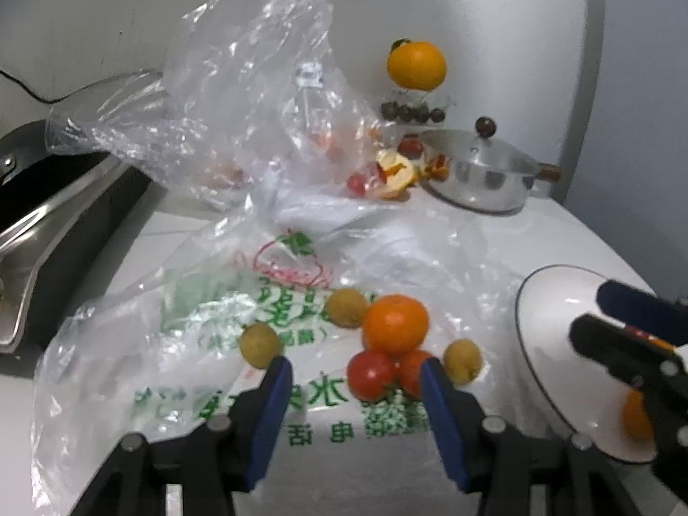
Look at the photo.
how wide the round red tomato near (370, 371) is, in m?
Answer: 0.025 meters
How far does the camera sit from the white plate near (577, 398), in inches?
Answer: 6.0 inches
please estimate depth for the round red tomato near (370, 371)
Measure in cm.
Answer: 15.3 centimeters
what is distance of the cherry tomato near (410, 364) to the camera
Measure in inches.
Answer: 6.1 inches
